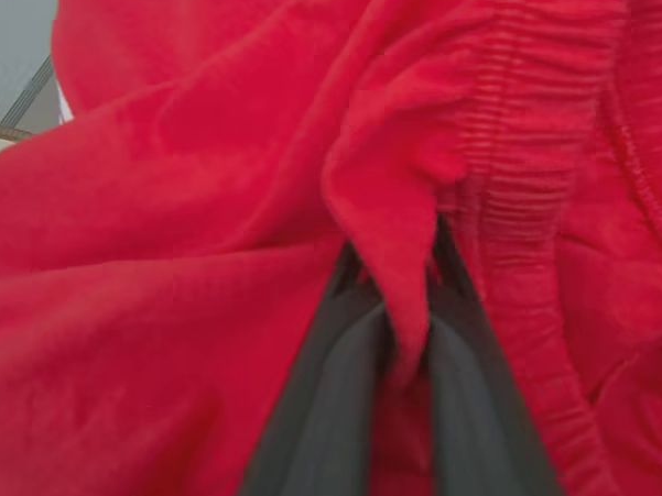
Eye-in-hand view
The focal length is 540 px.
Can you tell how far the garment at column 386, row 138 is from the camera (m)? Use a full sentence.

In camera coordinates, the garment at column 386, row 138 has a depth of 0.094 m.

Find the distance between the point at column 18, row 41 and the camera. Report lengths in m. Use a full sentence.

The point at column 18, row 41 appears at a camera distance of 0.548 m.

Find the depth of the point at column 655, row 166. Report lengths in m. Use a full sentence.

The estimated depth of the point at column 655, row 166 from the camera is 0.101 m.

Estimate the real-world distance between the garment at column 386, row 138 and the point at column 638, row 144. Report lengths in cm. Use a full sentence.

The Euclidean distance from the garment at column 386, row 138 to the point at column 638, row 144 measures 5.3 cm.

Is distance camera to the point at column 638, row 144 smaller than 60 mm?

no

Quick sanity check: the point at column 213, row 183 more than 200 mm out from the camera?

no

